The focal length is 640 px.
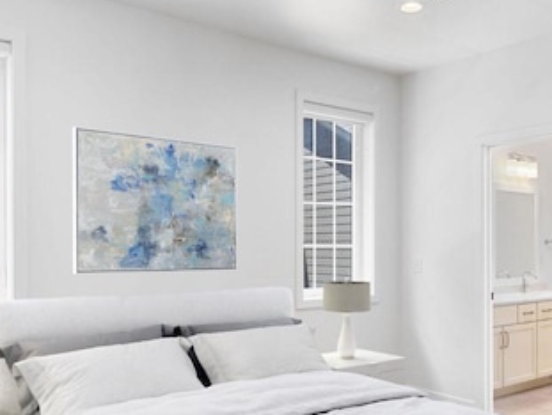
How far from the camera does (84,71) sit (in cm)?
376

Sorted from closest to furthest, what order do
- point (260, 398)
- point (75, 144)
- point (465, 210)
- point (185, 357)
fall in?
1. point (260, 398)
2. point (185, 357)
3. point (75, 144)
4. point (465, 210)

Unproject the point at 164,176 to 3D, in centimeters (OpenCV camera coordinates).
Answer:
(-68, -18, 399)

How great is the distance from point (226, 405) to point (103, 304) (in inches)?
48.8

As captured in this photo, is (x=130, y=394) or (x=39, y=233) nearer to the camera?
(x=130, y=394)

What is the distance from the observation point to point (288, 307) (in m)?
4.14

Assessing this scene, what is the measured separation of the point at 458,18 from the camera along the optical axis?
411cm

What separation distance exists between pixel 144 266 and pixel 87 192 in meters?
0.55

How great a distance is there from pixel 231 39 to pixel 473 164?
1979mm

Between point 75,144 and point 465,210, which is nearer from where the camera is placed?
point 75,144

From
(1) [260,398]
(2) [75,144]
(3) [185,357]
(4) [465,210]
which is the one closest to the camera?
(1) [260,398]

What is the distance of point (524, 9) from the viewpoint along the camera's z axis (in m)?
3.94

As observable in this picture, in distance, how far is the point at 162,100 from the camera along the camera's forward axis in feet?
13.3

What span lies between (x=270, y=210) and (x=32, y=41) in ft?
5.90

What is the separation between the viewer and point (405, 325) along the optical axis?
5224 mm

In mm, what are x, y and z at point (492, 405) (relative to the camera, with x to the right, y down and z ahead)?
(1673, 1531, 4783)

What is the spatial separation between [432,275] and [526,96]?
151 cm

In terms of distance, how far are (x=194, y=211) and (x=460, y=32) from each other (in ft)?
7.01

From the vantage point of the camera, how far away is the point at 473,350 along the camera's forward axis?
4.73 m

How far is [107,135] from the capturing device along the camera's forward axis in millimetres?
3803

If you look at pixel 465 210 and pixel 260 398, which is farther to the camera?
pixel 465 210

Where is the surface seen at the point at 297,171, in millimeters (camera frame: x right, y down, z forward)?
(157, -252, 4650)

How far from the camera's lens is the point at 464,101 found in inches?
193
